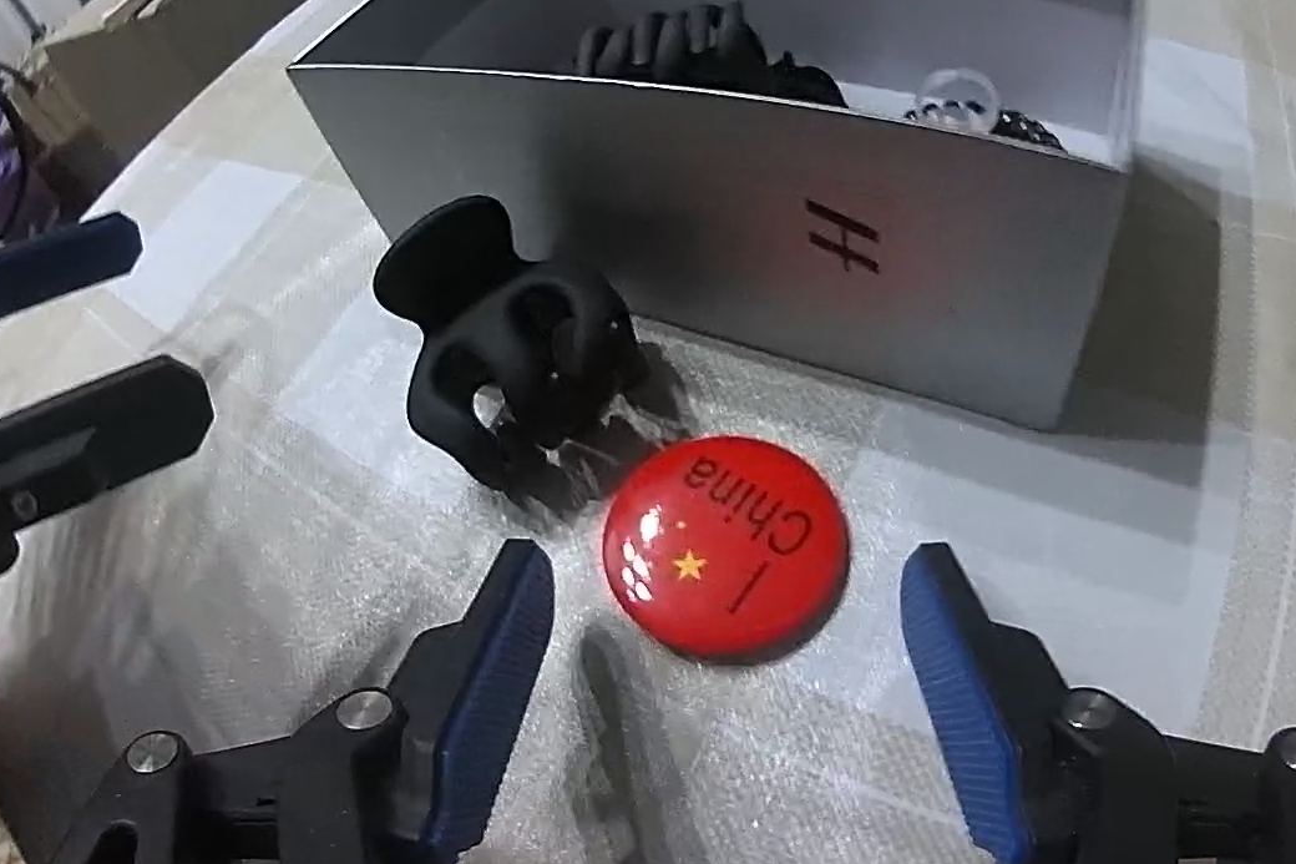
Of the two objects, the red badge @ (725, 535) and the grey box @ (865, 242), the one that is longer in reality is the grey box.
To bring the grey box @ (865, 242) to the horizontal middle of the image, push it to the left.
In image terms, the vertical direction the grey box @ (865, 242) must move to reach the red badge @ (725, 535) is down.
